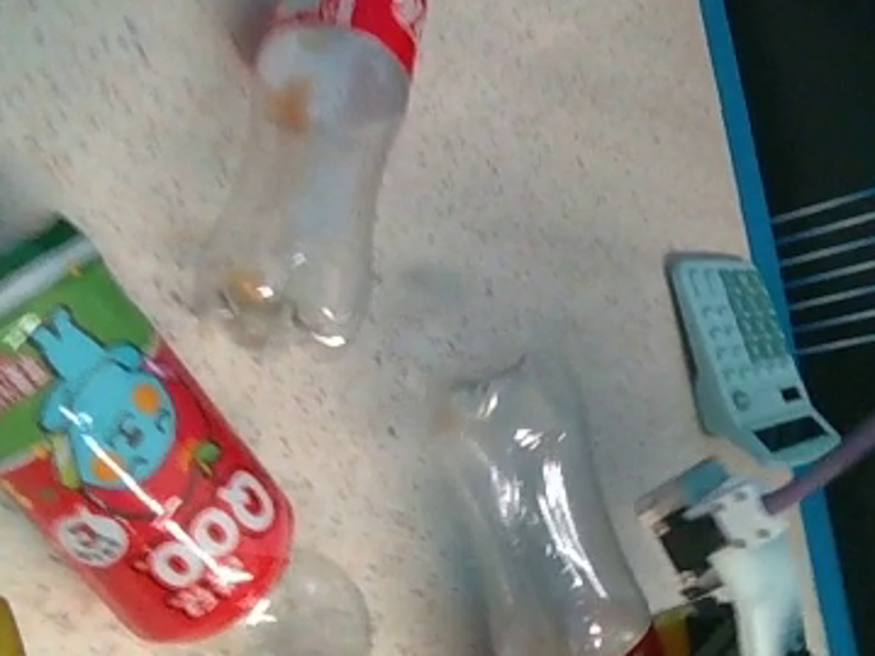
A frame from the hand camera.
Horizontal move in the image needed to bring the green-and-red labelled bottle at (142, 506) to the red-labelled bottle at (327, 86): right.
Vertical direction in the photo, the green-and-red labelled bottle at (142, 506) to the red-labelled bottle at (327, 86): up.
